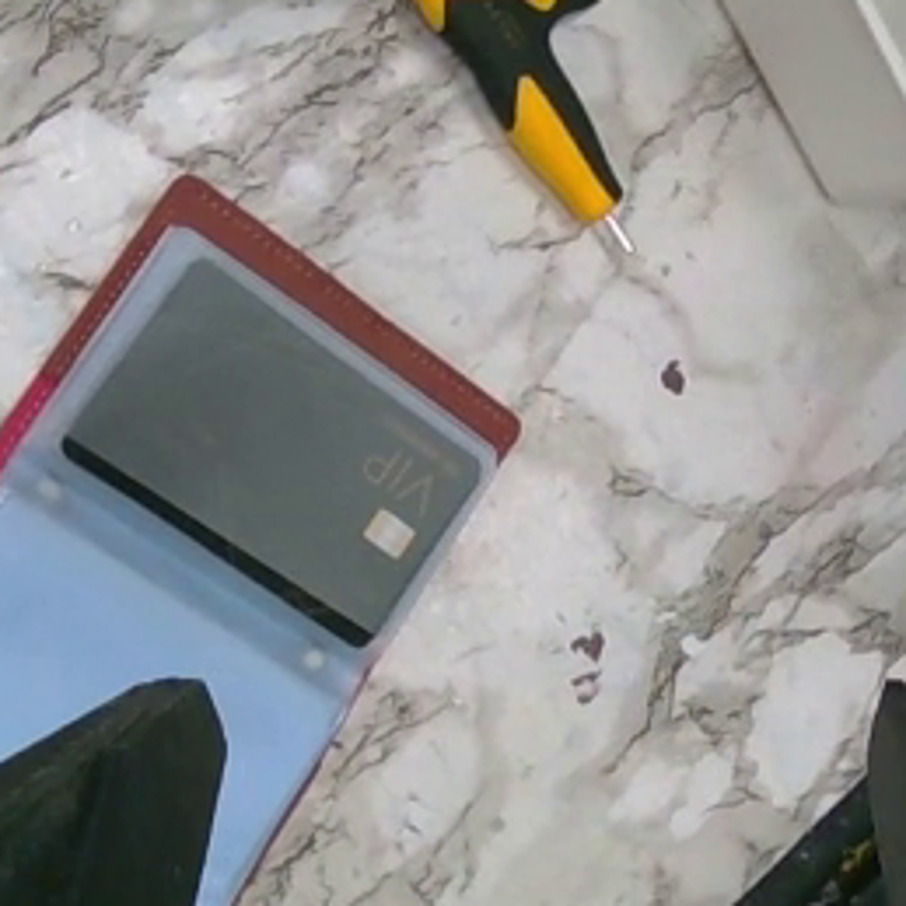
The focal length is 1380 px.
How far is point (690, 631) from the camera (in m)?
0.40
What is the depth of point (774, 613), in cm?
41.0
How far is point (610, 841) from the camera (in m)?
0.38
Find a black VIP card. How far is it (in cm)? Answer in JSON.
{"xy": [278, 449], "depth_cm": 31.9}
